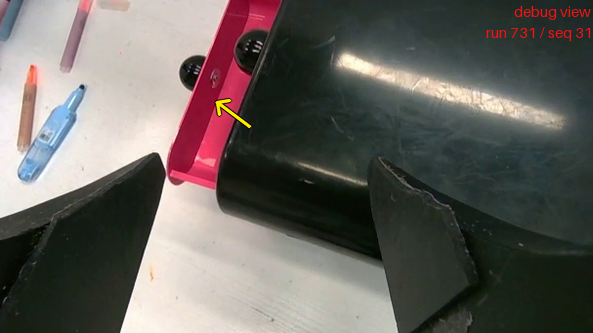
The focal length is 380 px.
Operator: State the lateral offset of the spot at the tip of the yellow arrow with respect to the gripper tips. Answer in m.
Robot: 0.05 m left
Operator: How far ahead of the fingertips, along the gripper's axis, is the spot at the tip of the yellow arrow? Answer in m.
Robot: around 0.13 m
